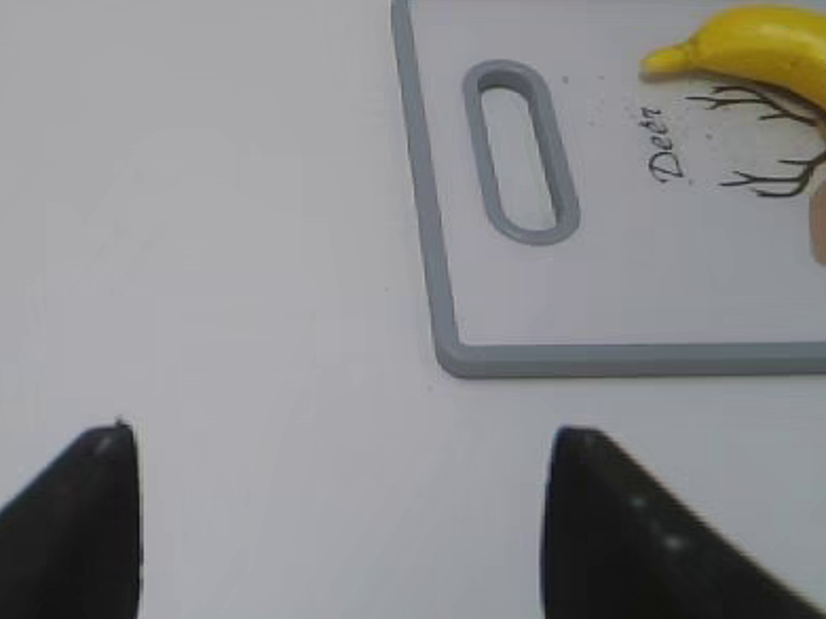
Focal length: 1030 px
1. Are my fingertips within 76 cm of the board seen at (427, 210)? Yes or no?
yes
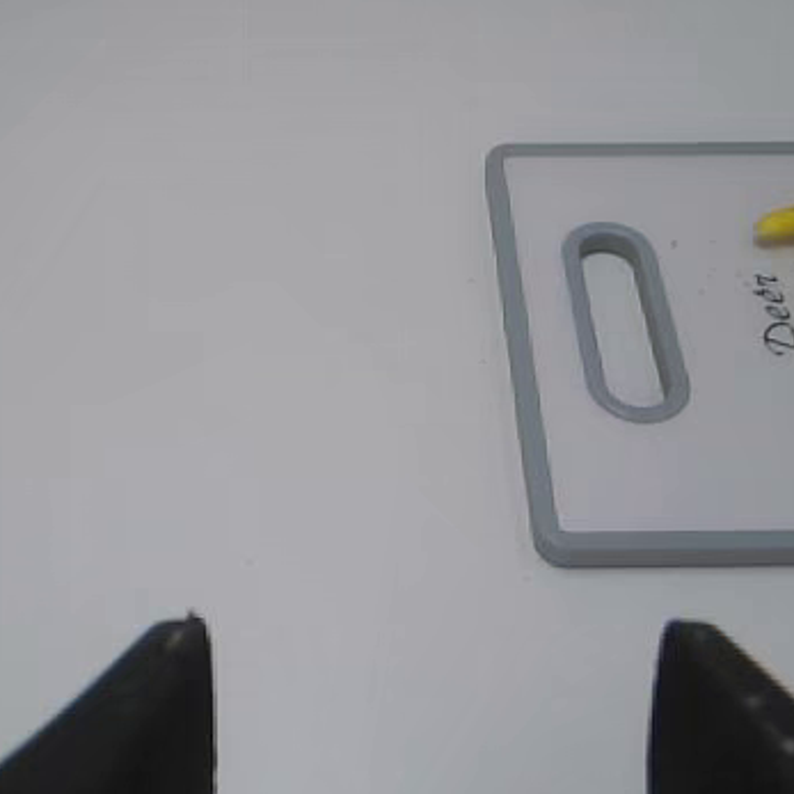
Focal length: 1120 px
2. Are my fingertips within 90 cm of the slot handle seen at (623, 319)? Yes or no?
yes
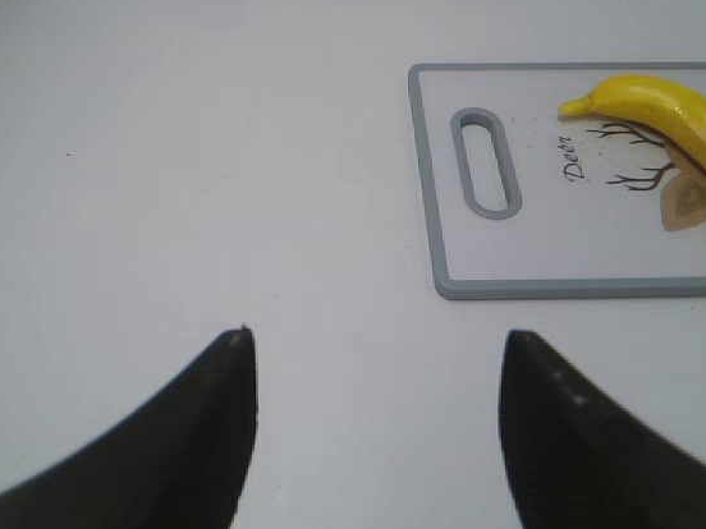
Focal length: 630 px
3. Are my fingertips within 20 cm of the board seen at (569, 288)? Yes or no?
no
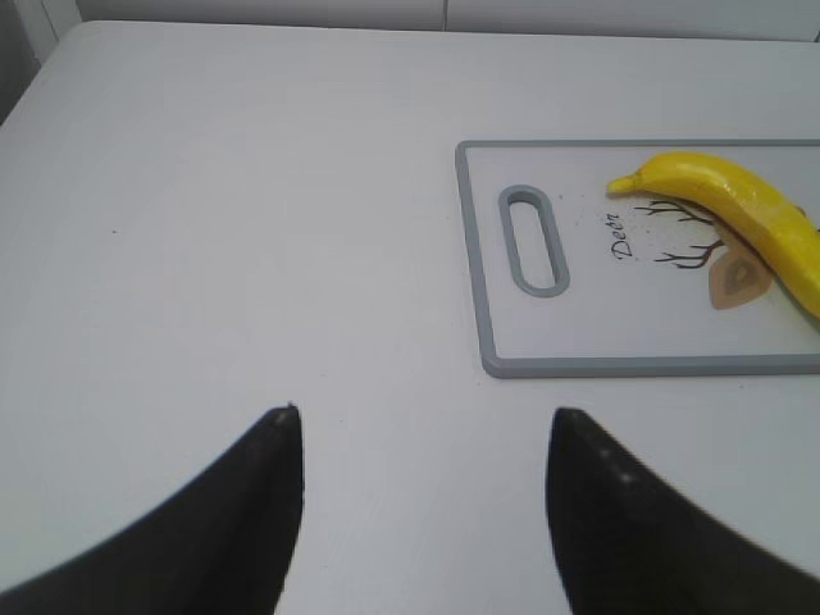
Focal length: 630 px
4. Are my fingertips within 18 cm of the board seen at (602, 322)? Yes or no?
no
